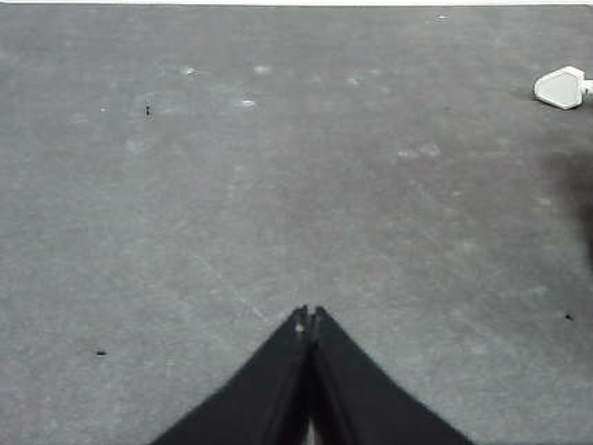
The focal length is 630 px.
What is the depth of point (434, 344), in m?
0.286
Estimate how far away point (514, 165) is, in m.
0.430
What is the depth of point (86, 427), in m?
0.243
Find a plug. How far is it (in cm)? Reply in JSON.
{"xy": [557, 89], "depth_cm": 51.4}
